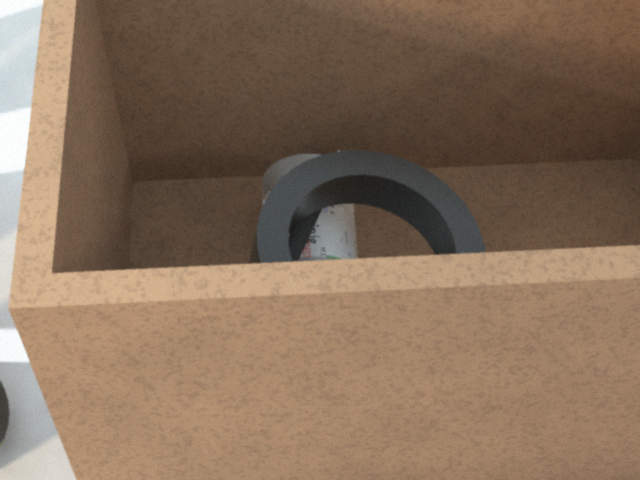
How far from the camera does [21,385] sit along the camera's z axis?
0.588 metres

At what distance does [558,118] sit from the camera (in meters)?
0.633

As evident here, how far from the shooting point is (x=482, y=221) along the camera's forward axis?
0.640m

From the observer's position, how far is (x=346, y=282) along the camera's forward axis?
41.8 cm

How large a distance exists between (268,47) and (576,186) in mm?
188

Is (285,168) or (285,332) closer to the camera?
(285,332)

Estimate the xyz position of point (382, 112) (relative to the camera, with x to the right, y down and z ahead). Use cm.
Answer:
(3.2, -6.5, 62.2)

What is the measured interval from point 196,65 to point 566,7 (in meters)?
0.177

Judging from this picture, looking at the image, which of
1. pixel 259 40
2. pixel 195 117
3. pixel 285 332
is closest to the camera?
pixel 285 332

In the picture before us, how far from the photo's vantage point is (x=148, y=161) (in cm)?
64.4

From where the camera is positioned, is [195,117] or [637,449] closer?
[637,449]

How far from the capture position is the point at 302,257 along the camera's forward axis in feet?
1.876

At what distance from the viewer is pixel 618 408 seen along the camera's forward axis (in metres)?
0.496

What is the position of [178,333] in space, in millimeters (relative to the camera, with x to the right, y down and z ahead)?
(-50, 33, 431)

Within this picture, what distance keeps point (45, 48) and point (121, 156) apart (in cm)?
13.6

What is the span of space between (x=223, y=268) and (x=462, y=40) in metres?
0.218

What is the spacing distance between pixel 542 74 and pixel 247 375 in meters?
0.242

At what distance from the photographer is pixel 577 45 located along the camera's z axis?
1.937 feet

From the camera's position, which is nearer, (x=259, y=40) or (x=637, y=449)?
(x=637, y=449)

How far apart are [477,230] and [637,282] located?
0.457 feet

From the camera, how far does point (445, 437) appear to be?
0.509 metres

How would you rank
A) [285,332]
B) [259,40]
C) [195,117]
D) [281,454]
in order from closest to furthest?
[285,332] → [281,454] → [259,40] → [195,117]

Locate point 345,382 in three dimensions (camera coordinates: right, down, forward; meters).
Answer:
(0.010, 0.054, 0.467)
